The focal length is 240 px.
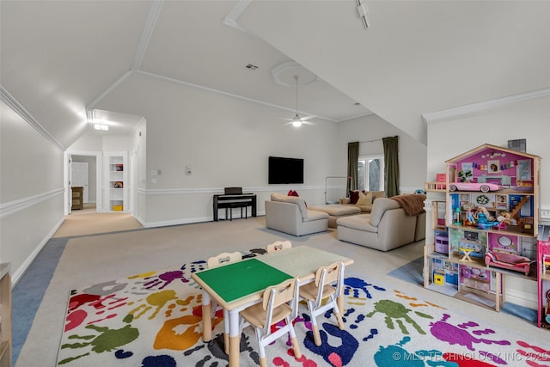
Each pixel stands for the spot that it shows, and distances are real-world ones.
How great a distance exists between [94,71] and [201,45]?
5.51 feet

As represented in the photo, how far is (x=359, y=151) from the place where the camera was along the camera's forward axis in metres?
8.59

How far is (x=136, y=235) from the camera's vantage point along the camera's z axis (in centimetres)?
482

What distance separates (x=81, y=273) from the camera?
2.92m

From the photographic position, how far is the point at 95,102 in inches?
197

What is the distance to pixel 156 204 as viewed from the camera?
5.61m

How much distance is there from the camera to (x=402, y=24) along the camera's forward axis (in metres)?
2.00

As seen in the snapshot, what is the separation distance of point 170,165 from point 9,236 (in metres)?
3.29

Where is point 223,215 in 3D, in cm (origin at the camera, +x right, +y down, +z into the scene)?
(-140, 87, 659)

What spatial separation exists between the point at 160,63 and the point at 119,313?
455 cm

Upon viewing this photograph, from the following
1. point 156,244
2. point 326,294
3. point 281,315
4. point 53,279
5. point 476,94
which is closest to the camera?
point 281,315

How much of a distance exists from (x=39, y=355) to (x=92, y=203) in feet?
35.4

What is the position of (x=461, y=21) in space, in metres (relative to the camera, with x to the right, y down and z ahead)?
(1.39, -1.20, 1.78)

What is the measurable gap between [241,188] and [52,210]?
4148 mm

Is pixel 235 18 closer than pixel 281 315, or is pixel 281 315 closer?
pixel 281 315

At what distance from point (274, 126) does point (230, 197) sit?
9.01 ft

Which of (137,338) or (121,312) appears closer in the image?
(137,338)

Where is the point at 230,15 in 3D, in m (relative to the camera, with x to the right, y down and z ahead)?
(-0.62, -2.34, 3.35)

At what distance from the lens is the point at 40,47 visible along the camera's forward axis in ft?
6.73

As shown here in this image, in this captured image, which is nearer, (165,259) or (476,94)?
(476,94)

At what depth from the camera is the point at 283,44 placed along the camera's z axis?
2.84m

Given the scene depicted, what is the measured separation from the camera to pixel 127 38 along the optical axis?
3.43m

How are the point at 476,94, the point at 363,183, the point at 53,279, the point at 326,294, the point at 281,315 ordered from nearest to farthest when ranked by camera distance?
the point at 281,315 → the point at 326,294 → the point at 476,94 → the point at 53,279 → the point at 363,183
